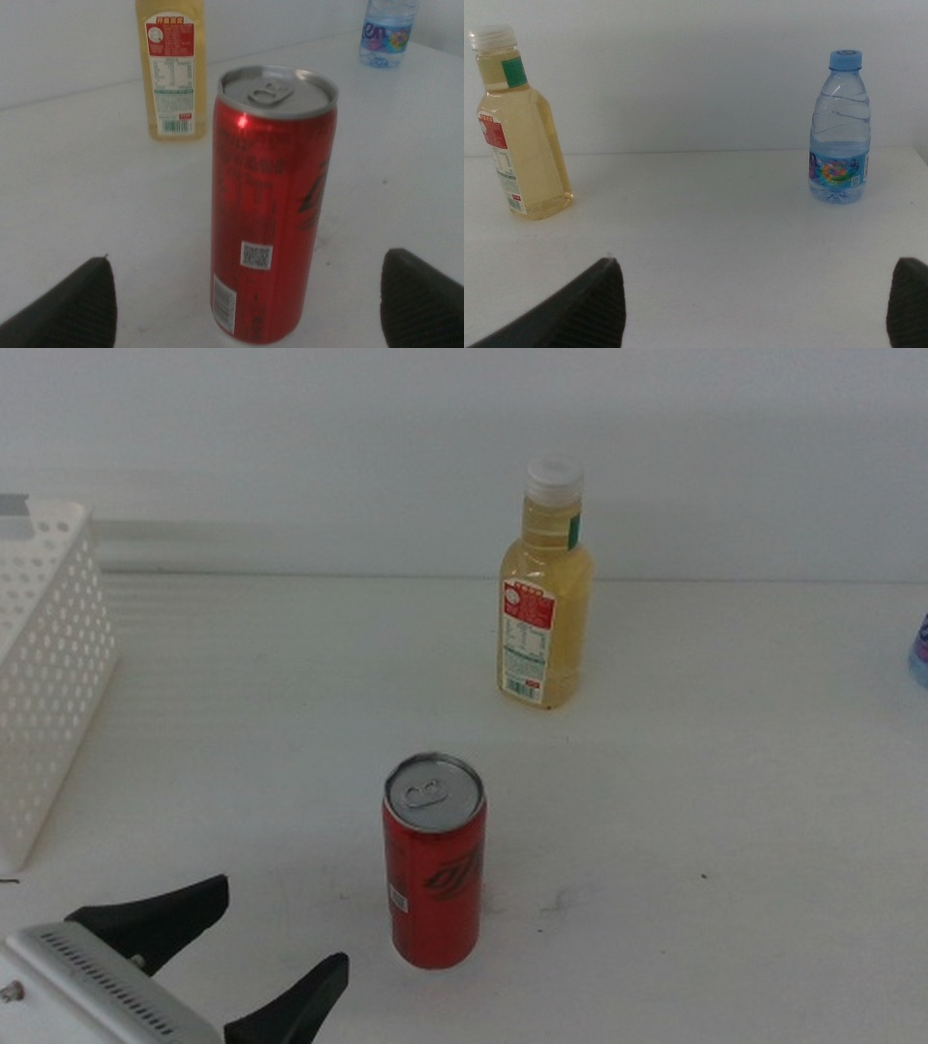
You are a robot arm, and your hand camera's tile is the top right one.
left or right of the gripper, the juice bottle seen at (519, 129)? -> left
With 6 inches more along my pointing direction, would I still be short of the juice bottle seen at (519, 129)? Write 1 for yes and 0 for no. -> 1
